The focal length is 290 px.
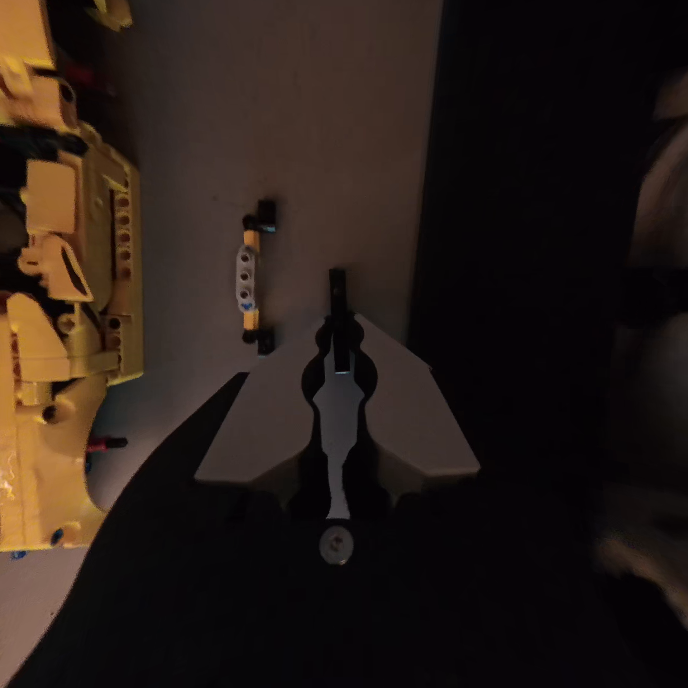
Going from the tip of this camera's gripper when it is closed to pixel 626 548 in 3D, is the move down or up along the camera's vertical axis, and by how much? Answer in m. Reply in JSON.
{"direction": "down", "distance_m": 0.111}

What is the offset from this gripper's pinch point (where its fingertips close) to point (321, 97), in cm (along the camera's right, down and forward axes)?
(-1.1, -10.9, -0.8)

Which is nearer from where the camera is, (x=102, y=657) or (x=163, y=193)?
(x=102, y=657)

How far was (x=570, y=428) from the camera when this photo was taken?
0.474ft

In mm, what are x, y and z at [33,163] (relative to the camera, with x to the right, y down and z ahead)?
(-108, -63, 100)

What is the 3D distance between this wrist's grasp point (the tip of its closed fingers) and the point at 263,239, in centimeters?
5.7

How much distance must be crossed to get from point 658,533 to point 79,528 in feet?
0.80

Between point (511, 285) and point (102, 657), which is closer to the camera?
point (102, 657)

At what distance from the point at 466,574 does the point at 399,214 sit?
0.15 m

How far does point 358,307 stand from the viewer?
156mm

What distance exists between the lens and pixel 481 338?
0.14 m

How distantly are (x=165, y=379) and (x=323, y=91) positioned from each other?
16.7 centimetres

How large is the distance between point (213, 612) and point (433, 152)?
0.18 m

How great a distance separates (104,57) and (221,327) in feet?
0.44

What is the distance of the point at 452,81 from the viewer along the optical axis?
0.449 ft

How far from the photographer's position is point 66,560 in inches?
6.04

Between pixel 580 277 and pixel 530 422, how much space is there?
74mm

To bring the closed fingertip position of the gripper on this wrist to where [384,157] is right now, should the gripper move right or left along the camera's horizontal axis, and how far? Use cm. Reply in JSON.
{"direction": "right", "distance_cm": 2.1}

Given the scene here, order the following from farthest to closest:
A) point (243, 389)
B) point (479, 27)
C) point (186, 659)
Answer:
point (479, 27)
point (243, 389)
point (186, 659)

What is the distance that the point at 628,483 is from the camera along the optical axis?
0.480 feet

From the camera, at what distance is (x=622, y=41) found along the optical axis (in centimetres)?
12.9

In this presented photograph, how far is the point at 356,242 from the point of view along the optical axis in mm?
153

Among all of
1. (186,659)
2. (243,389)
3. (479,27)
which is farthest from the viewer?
(479,27)

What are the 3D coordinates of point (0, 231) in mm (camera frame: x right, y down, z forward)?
(-128, -42, 108)

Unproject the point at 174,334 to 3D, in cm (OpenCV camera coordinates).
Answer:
(-8.7, -0.5, 14.9)

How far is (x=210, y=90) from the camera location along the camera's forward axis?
14.0cm

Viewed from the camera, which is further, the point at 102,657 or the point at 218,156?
the point at 218,156
